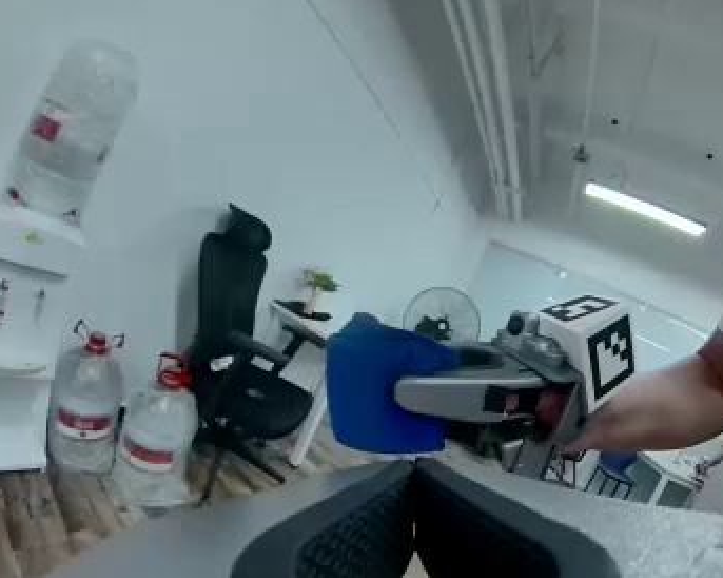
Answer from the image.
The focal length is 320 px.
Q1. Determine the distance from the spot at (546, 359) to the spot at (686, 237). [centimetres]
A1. 454.2

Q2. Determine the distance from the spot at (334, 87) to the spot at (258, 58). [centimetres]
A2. 54.9

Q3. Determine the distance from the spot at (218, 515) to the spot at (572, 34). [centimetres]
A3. 329.2

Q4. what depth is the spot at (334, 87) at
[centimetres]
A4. 175.4

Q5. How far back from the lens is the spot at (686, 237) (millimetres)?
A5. 2653

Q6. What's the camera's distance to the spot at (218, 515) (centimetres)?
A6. 6.8

